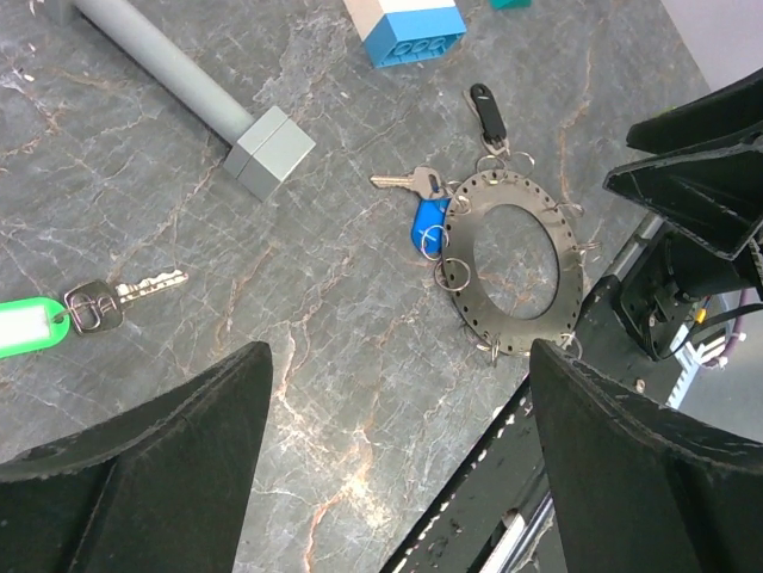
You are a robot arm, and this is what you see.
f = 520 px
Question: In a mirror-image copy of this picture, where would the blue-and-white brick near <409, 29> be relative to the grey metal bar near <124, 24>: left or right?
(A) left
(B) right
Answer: (A)

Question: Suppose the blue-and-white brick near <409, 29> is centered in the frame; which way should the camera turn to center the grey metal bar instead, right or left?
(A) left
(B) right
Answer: (A)

